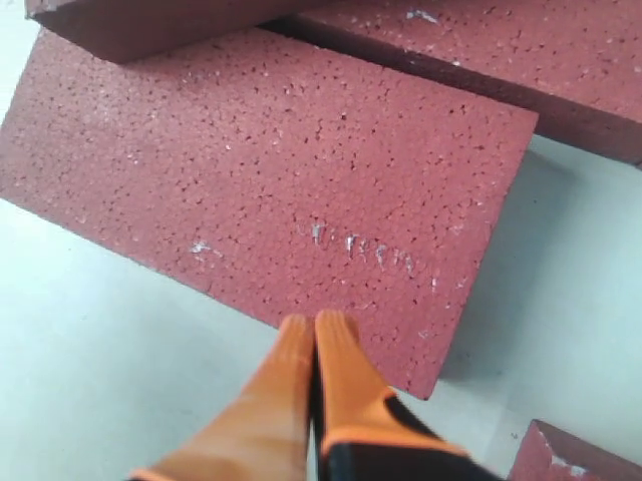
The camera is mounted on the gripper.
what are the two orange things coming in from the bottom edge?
They look like the fingers of the gripper.

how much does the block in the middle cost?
Can't tell from a photo.

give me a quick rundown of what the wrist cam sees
Several dark red blocks with a speckled, pitted surface are on a pale surface, with one lying flat in the middle and others along the top edge and in the bottom right corner. Two orange gripper fingers reach in from the bottom, pointing at the middle block.

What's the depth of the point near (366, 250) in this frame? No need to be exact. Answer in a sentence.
Seen from the camera, the point near (366, 250) lies at a depth of 20cm.

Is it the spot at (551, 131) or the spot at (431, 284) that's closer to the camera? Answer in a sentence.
Looking at the spot at (551, 131) and the spot at (431, 284), what sits nearer the lens is the spot at (431, 284).

